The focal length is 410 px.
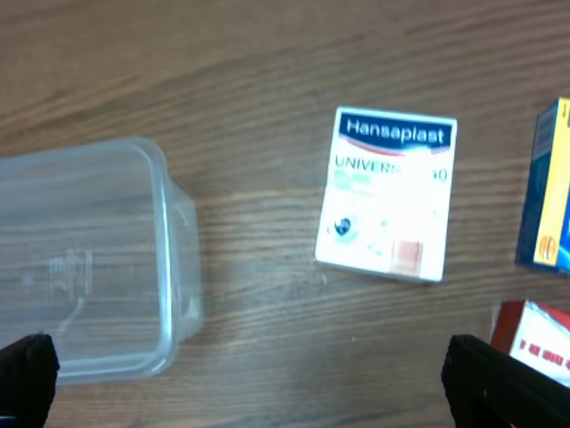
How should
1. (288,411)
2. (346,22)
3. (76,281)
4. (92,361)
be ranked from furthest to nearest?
(346,22), (76,281), (288,411), (92,361)

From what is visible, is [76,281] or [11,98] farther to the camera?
[11,98]

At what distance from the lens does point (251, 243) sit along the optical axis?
31.3 centimetres

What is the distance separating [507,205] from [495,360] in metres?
0.253

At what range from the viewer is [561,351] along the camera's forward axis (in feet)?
0.835

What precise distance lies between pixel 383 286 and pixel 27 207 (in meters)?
0.300

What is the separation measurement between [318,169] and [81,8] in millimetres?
277

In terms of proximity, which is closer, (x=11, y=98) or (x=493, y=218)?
(x=493, y=218)

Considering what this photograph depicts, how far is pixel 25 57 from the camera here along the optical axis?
362mm

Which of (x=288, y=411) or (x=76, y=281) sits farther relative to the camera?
(x=76, y=281)

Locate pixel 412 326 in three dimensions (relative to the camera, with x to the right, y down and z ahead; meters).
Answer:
(0.087, 0.078, 0.293)

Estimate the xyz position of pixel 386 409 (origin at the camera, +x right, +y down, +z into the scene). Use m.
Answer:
(0.068, 0.132, 0.284)

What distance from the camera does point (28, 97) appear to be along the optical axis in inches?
13.93

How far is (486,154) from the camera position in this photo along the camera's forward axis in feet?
1.021

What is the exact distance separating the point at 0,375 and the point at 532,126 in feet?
1.139

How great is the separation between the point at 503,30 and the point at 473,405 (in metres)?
0.327

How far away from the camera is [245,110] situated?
0.333 meters

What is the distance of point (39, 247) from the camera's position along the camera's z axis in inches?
12.80

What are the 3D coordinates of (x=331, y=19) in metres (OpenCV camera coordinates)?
(0.038, -0.162, 0.342)

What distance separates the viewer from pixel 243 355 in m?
0.298

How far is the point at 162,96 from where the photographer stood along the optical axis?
342 millimetres

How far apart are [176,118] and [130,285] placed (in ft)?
0.466

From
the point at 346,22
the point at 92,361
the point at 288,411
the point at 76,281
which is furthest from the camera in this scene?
the point at 346,22
